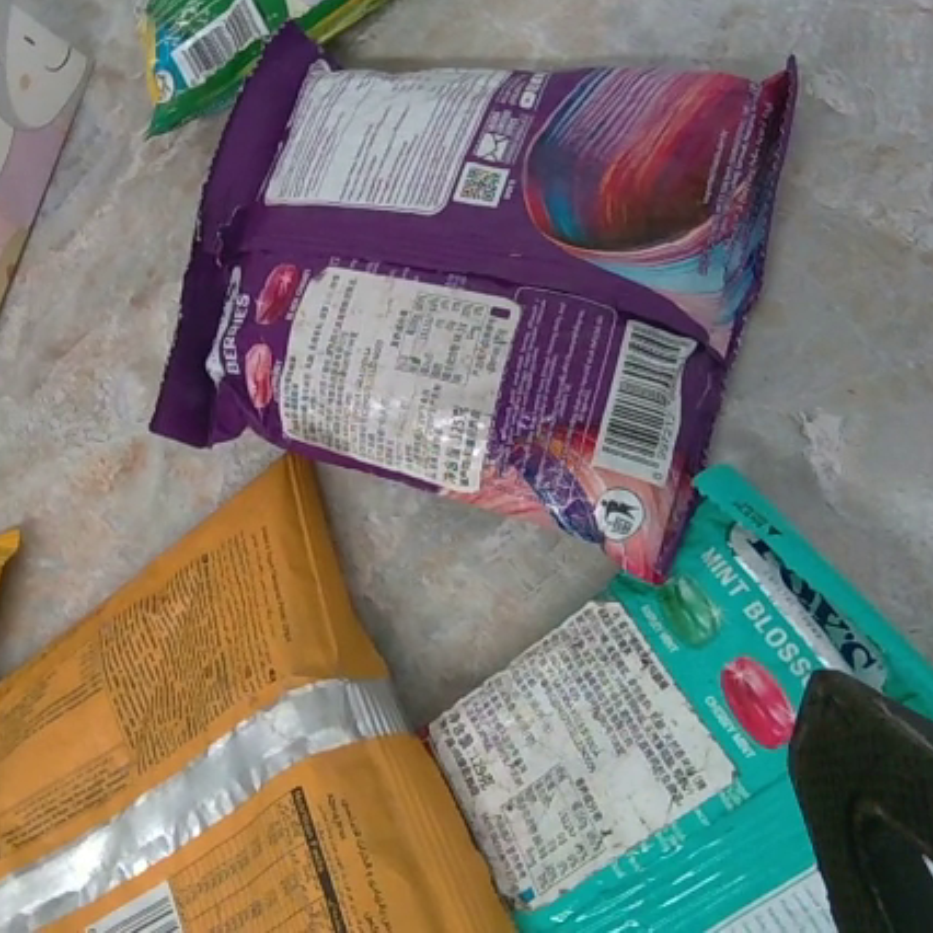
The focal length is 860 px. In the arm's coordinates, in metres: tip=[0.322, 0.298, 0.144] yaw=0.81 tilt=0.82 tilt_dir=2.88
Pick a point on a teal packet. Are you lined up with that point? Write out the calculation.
Teal packet: pixel (612, 767)
Going straight down, the gripper lands at: (611, 670)
Offset right in the image ~ 0.000 m
Offset up in the image ~ -0.020 m
Image right, in the arm's axes = (cos(yaw), sin(yaw)) = (cos(0.81), sin(0.81)) = (0.689, 0.724)
Image up, in the arm's axes = (-sin(yaw), cos(yaw)) = (-0.724, 0.689)
Move = offset right * image right + offset up * image up = 0.000 * (0.689, 0.724) + (-0.020) * (-0.724, 0.689) = (0.014, -0.014) m
New position = tip + move = (0.322, 0.298) + (0.014, -0.014) = (0.336, 0.284) m
Length of the move = sqrt(0.014**2 + (-0.014)**2) = 0.01980 m
Lined up (within 0.02 m)? 0.01980 < 0.02, so yes
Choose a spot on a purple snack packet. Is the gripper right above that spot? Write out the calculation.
Purple snack packet: pixel (471, 285)
Going straight down, the gripper lands at: (611, 670)
Offset right in the image ~ -0.023 m
Offset up in the image ~ 0.091 m
Image right, in the arm's axes = (cos(yaw), sin(yaw)) = (cos(0.81), sin(0.81)) = (0.689, 0.724)
Image up, in the arm's axes = (-sin(yaw), cos(yaw)) = (-0.724, 0.689)
Move = offset right * image right + offset up * image up = -0.023 * (0.689, 0.724) + 0.091 * (-0.724, 0.689) = (-0.082, 0.046) m
New position = tip + move = (0.322, 0.298) + (-0.082, 0.046) = (0.240, 0.344) m
Length of the move = sqrt((-0.082)**2 + 0.046**2) = 0.094 m
Lined up (within 0.02 m)? 0.094 >= 0.02, so no
